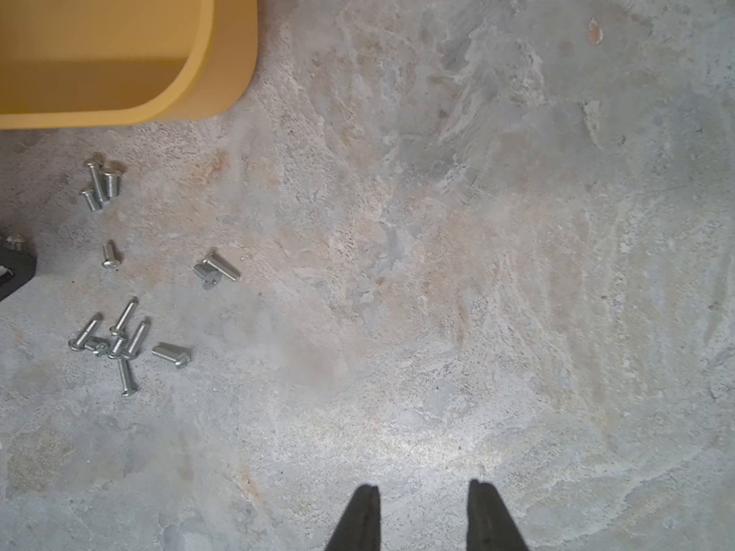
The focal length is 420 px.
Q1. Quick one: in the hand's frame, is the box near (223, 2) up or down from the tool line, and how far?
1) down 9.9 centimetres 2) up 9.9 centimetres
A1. 2

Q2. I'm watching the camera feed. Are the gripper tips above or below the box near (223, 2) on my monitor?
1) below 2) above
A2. 1

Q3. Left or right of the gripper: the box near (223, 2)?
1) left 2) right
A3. 1

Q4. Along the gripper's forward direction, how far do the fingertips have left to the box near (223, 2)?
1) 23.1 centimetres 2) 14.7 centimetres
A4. 2

